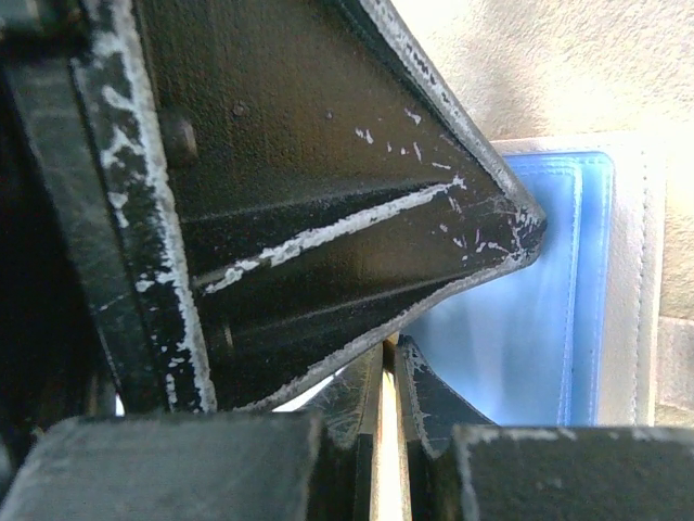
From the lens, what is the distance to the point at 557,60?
9.8 cm

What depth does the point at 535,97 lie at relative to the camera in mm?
104

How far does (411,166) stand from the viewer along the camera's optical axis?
0.247ft

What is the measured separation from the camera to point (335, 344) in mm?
77

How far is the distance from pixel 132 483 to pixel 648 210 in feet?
0.33

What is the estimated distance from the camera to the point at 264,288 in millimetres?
70

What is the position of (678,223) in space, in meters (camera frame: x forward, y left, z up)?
(0.089, -0.067, 0.008)

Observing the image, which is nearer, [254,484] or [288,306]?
[254,484]

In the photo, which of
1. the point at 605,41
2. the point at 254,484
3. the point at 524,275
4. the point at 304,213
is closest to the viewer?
the point at 254,484

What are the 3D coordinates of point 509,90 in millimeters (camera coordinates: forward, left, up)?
(108, -38, 40)

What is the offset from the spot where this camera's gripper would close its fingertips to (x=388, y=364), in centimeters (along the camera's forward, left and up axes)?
(-3.0, 0.4, 0.2)

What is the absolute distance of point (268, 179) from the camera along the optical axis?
65mm

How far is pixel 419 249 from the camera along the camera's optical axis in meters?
0.08

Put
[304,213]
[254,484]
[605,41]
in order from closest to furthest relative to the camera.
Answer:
1. [254,484]
2. [304,213]
3. [605,41]

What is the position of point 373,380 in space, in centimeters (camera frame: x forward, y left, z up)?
(10.0, -0.6, -2.6)

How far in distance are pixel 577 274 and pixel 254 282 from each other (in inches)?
2.96

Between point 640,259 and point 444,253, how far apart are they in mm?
46

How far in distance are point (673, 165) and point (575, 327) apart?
0.04 m

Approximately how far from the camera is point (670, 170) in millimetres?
87

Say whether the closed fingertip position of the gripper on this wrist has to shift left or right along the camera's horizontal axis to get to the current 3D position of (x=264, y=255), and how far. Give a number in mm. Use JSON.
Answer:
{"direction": "left", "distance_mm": 25}

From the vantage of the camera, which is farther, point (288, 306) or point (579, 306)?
point (579, 306)

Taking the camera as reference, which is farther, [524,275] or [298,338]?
[524,275]

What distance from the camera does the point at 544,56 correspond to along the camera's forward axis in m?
0.10

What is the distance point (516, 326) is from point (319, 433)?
0.10 metres

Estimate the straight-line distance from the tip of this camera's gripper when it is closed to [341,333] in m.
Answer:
0.07
